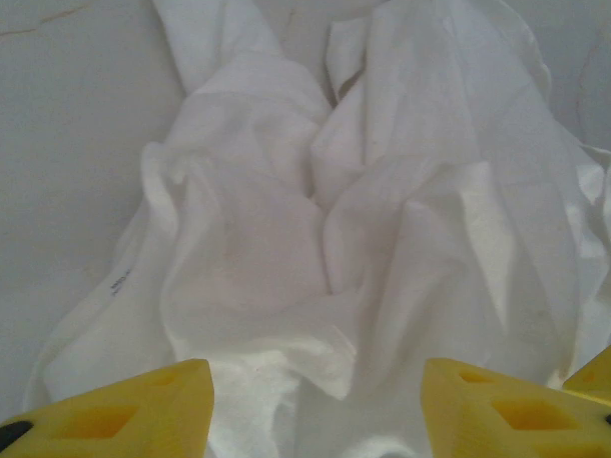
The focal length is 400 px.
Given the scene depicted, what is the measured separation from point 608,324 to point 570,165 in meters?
0.107

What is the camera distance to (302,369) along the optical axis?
0.148m

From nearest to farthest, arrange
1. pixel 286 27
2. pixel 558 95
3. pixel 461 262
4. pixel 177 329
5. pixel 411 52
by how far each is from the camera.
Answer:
pixel 177 329 < pixel 461 262 < pixel 411 52 < pixel 286 27 < pixel 558 95

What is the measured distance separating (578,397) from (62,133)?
0.744ft

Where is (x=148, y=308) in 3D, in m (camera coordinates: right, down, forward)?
(-0.069, 0.035, 0.173)

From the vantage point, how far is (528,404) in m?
0.070

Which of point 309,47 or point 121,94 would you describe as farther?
point 309,47

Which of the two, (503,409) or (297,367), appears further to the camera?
(297,367)

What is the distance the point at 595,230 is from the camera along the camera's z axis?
280 millimetres

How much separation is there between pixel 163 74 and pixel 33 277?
0.125 metres

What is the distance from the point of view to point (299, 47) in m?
0.257

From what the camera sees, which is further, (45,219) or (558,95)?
(558,95)

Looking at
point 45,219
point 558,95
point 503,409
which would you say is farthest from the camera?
point 558,95

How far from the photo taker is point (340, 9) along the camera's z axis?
27.7 centimetres

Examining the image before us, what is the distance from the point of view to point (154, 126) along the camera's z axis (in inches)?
8.36

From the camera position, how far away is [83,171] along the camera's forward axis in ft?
0.639

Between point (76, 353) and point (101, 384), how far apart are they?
0.017m

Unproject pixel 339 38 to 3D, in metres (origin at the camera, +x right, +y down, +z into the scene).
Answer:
(0.023, -0.128, 0.265)

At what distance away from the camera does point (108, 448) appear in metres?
0.058

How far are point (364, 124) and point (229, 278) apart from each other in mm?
108

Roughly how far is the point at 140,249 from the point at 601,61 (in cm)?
42.4

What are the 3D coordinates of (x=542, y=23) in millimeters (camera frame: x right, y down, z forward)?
(211, -183, 345)

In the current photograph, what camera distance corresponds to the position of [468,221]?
165mm
